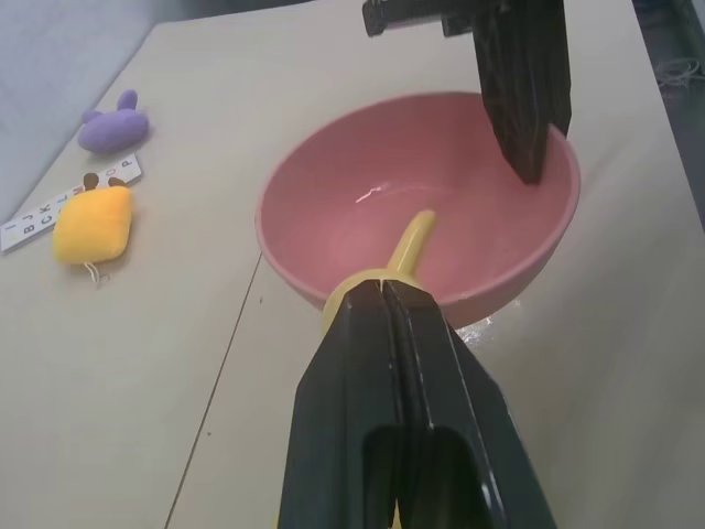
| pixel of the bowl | <441, 187> |
